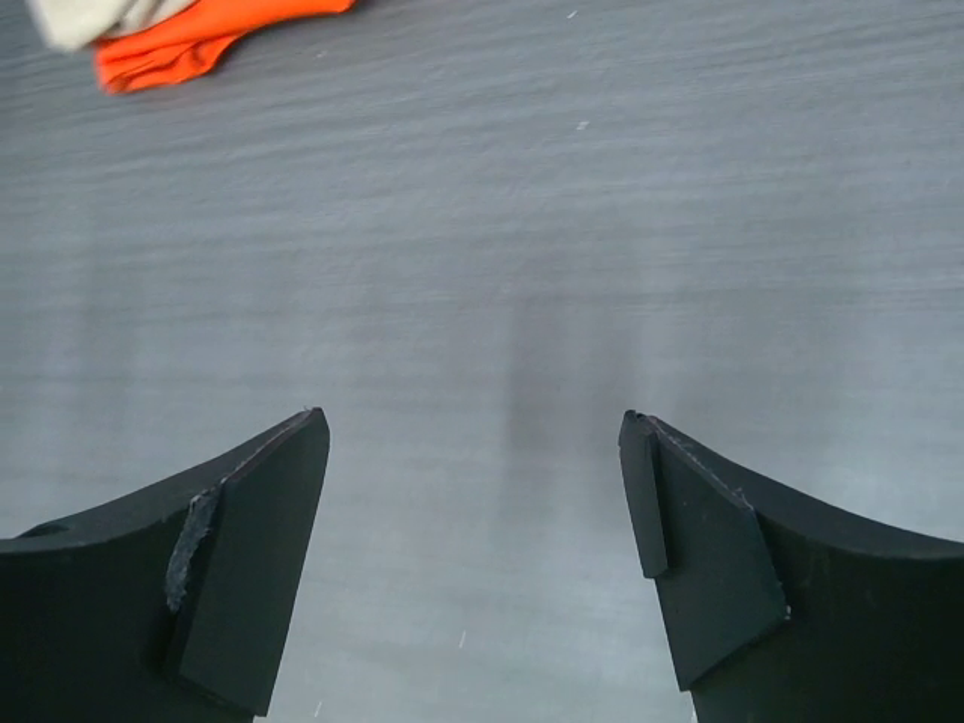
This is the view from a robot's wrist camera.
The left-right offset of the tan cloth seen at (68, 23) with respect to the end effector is 26 centimeters left.
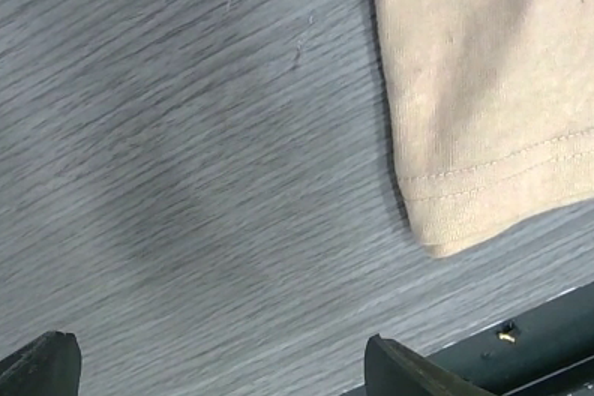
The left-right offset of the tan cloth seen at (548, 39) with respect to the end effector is 9 centimeters right.
